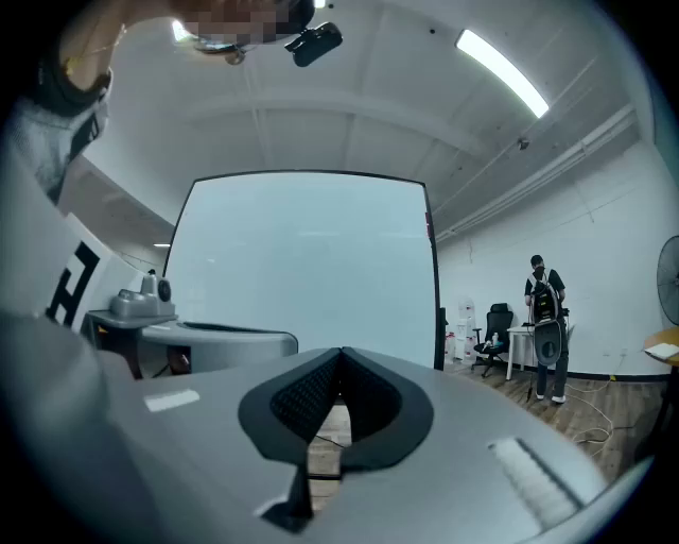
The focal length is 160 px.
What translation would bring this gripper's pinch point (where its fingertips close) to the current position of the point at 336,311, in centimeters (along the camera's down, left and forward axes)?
(9.3, 0.7, 44.6)

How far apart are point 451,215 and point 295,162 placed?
3786 millimetres

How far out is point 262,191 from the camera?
2.080 feet

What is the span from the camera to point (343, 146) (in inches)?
91.08

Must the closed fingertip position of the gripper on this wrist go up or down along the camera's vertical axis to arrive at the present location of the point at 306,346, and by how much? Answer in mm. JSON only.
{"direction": "down", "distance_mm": 213}

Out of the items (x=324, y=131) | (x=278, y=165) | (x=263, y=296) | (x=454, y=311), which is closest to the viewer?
(x=263, y=296)

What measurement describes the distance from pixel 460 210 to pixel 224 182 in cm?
436.2

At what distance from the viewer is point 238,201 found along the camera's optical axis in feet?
2.04

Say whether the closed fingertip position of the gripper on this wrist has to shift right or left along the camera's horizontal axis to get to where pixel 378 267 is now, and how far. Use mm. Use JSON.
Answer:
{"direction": "right", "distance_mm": 147}

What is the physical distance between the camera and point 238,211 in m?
0.61

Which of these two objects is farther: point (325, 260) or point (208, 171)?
point (208, 171)

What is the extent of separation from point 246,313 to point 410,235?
2.310ft

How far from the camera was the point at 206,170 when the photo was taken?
8.294 ft

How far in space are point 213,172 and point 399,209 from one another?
4064 mm

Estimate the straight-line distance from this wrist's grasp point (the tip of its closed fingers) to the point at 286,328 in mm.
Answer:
485

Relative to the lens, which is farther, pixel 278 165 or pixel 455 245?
pixel 455 245

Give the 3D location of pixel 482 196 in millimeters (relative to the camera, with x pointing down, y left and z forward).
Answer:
(-1546, -2940, 2509)

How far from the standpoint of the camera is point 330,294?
1.847 feet

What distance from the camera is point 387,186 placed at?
26.02 inches

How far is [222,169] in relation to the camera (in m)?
2.59

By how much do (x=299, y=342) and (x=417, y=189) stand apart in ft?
2.69

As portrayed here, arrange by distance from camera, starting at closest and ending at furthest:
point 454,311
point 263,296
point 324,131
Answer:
1. point 263,296
2. point 324,131
3. point 454,311

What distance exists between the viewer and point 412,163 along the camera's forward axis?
2.47 m

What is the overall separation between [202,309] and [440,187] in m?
4.05

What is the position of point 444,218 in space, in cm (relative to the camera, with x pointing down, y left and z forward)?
(-136.1, -269.9, 366.5)

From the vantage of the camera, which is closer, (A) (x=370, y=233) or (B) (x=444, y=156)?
(A) (x=370, y=233)

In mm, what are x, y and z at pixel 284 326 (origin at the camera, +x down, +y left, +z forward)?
(198, 197, 531)
